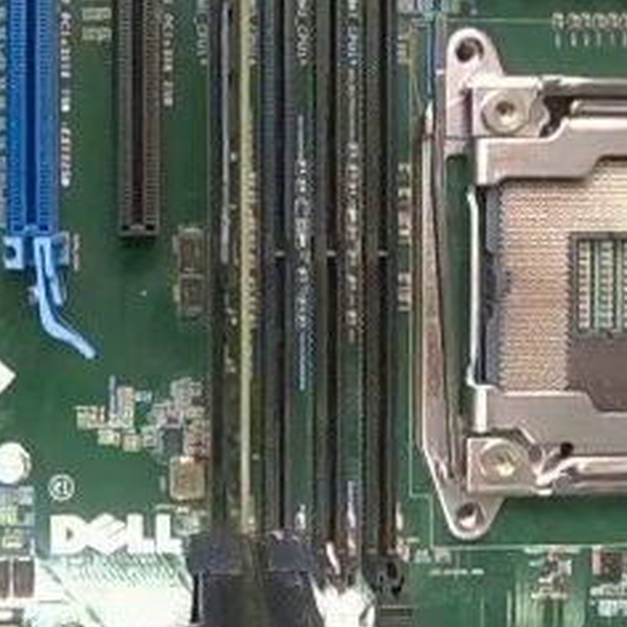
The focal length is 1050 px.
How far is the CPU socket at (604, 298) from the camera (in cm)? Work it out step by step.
True size ≈ 8.3 cm
Edges: (600, 78), (608, 492)
Size in the image = √((608 − 600)² + (492 − 78)²) = 414 px
Distance = focal length × true size ÷ size in the image = 1050 × 8.3 ÷ 414 = 21.1 cm
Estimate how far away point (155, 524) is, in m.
0.211
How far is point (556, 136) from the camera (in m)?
0.207
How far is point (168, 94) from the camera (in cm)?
21.0
